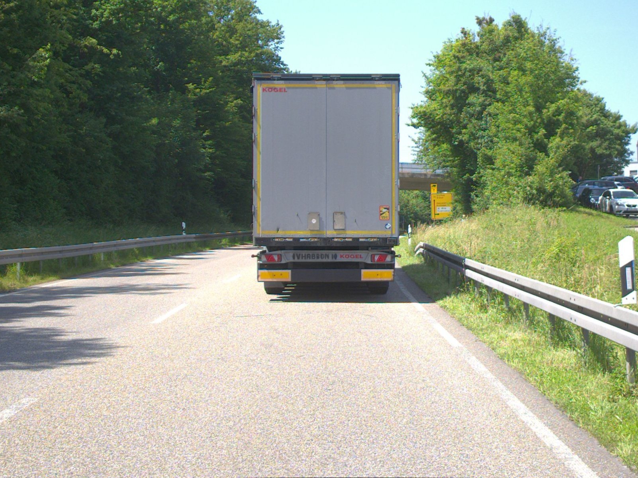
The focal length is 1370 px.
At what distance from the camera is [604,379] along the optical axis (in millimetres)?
12200

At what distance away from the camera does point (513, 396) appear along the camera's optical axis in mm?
11514

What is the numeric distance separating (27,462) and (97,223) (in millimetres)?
50959

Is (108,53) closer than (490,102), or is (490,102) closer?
(108,53)

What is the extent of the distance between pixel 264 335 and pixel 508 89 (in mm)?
59304

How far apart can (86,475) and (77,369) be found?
5440 mm

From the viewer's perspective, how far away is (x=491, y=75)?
73.9m

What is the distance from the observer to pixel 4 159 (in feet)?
153

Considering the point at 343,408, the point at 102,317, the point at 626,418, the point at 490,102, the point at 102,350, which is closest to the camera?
the point at 626,418

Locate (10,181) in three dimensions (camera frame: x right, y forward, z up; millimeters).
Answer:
(-10659, 47372, 1969)

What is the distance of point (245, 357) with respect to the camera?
47.8 feet

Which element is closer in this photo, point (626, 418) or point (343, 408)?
point (626, 418)

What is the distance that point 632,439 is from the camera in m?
9.19

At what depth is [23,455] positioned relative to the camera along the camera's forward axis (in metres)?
8.69

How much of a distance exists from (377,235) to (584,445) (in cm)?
1409

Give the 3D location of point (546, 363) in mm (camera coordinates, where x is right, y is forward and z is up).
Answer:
(2284, 13708, -1239)

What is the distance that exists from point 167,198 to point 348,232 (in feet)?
182

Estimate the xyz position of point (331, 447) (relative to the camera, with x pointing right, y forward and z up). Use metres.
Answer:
(0.09, 9.02, -1.37)

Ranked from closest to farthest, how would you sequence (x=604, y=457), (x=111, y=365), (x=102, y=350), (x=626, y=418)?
(x=604, y=457)
(x=626, y=418)
(x=111, y=365)
(x=102, y=350)

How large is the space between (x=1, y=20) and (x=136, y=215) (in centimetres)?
2290

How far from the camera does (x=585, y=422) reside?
32.8ft

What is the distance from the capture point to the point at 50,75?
46.2 m

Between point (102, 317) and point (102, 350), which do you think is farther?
point (102, 317)
